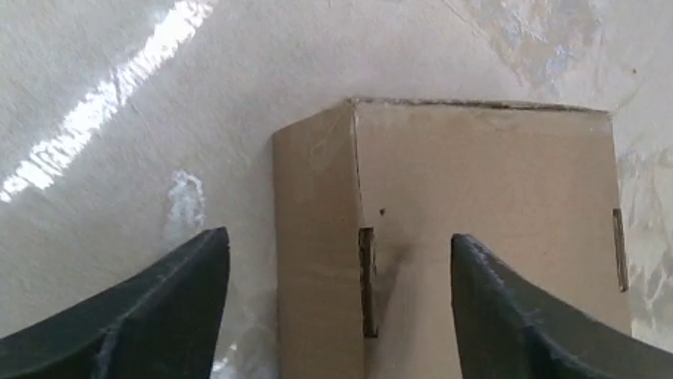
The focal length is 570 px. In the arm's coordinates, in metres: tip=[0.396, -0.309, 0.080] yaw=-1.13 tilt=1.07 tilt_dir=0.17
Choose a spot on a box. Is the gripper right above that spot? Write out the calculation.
Box: pixel (381, 178)
Where the gripper would land: (262, 244)
Offset right in the picture ~ 0.015 m
Offset up in the picture ~ 0.018 m
Picture right, in the arm's axes = (cos(yaw), sin(yaw)) = (cos(-1.13), sin(-1.13)) = (0.427, -0.904)
Picture up, in the arm's axes = (-sin(yaw), cos(yaw)) = (0.904, 0.427)
Move = offset right * picture right + offset up * picture up = 0.015 * (0.427, -0.904) + 0.018 * (0.904, 0.427) = (0.023, -0.006) m
New position = tip + move = (0.396, -0.309) + (0.023, -0.006) = (0.419, -0.315) m
Distance to move = sqrt(0.023**2 + (-0.006)**2) = 0.024 m
Lined up (within 0.02 m)? 0.024 >= 0.02, so no
